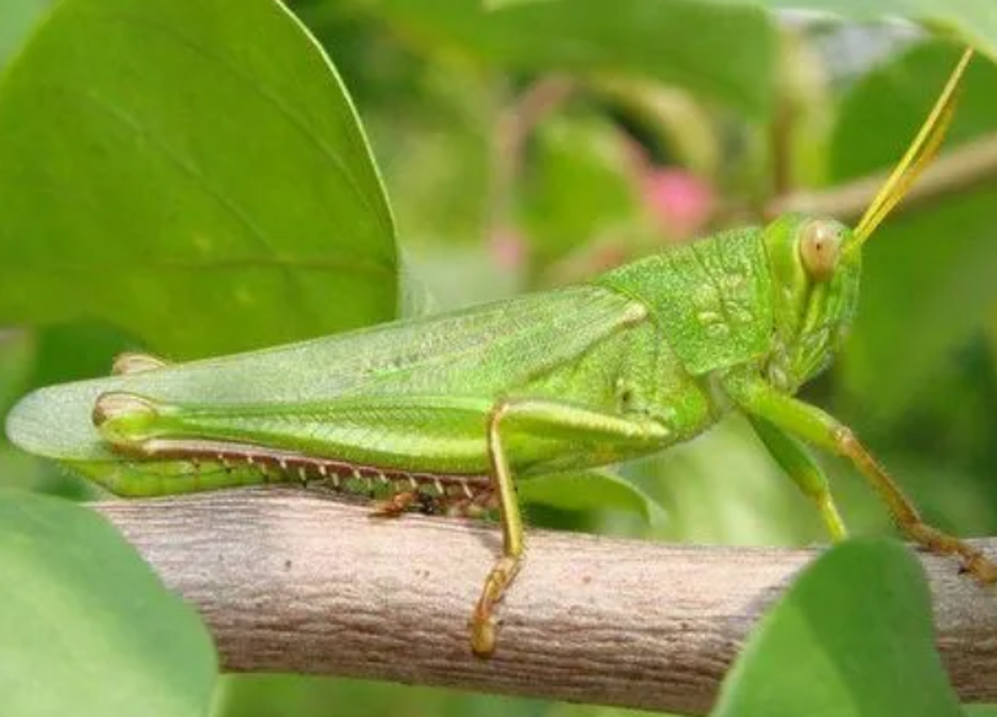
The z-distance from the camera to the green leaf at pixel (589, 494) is 233 mm.
